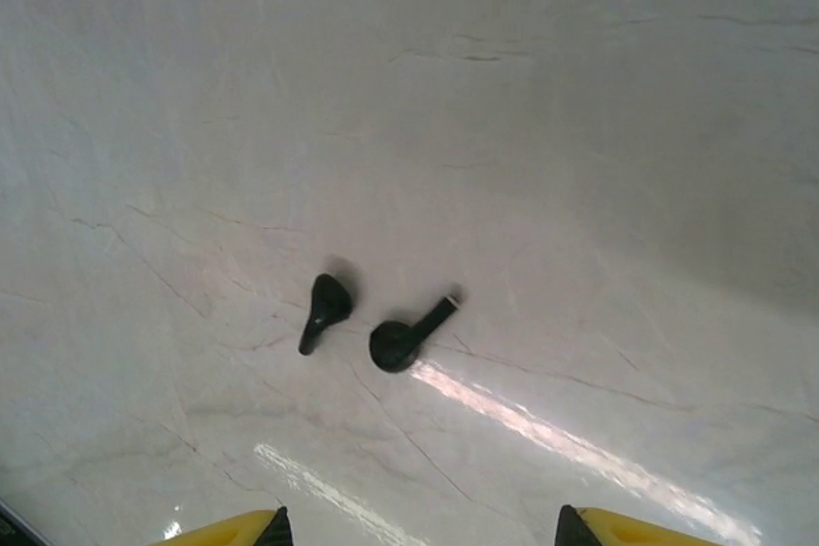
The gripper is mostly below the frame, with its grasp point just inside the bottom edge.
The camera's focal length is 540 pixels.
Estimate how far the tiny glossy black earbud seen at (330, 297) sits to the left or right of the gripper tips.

Left: 2.8 cm

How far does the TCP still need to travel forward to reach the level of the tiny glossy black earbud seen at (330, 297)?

9.1 cm

